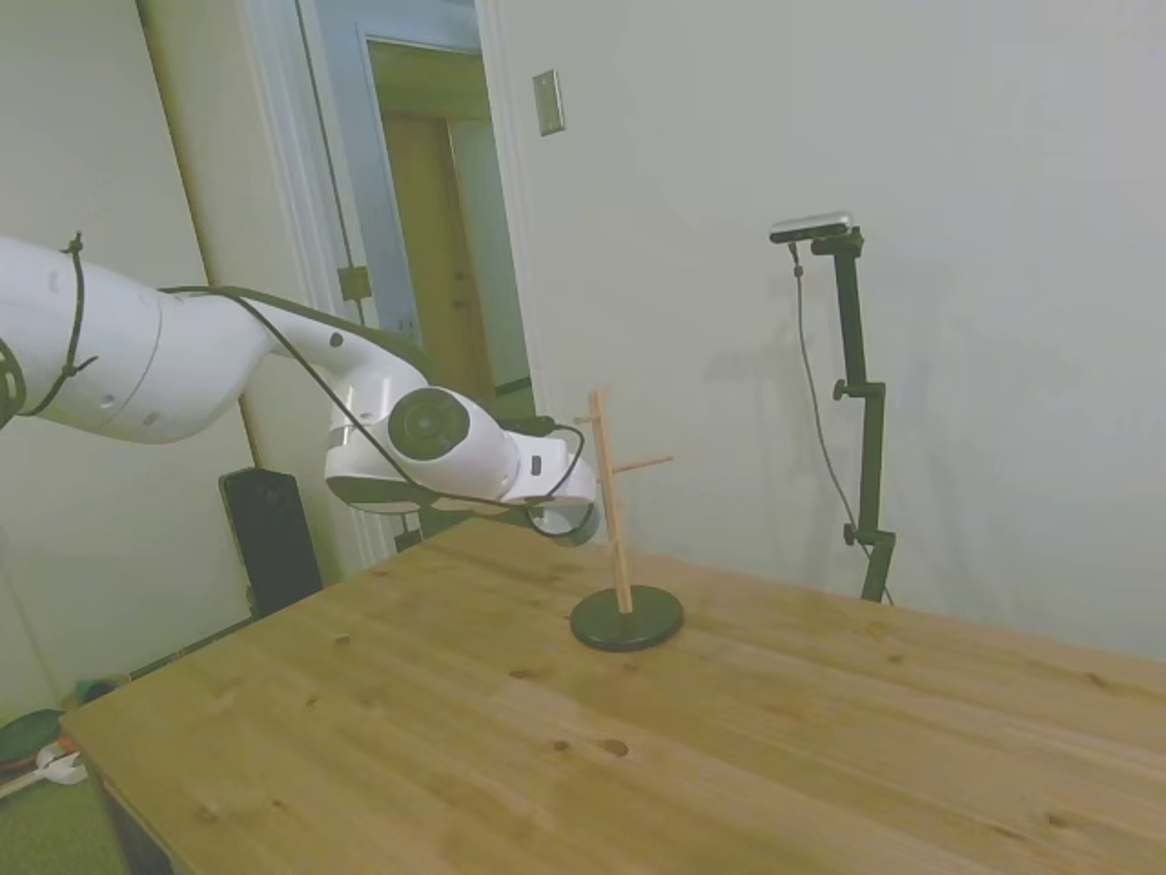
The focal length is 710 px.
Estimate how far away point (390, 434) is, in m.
0.63
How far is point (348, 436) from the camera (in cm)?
67.4
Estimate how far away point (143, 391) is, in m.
0.48
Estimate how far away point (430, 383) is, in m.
0.74
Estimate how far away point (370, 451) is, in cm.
65.1
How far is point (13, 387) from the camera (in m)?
0.40
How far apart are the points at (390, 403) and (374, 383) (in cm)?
2.6
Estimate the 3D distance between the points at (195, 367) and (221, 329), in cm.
4.4
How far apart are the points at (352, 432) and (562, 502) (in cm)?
25.6
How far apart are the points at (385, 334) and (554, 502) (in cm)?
26.7
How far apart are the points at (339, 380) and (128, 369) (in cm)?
24.8
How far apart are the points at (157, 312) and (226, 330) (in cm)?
5.3
